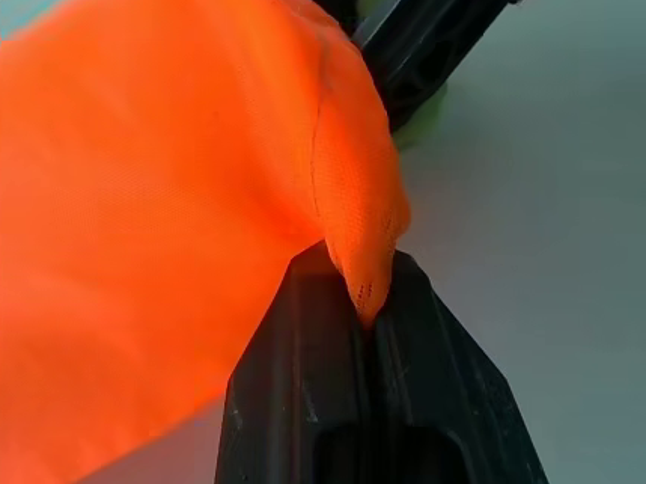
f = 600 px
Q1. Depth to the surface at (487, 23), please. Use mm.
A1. Estimated at 142 millimeters.

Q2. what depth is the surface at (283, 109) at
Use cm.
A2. I'd say 9.2 centimeters.

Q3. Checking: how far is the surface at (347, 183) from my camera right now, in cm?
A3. The depth is 7.6 centimeters.

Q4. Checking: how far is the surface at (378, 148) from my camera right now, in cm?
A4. Looks like 8.2 centimeters.

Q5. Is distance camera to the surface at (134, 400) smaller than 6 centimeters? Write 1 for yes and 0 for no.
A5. 0

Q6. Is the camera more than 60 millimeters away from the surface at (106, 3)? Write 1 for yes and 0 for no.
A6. 1

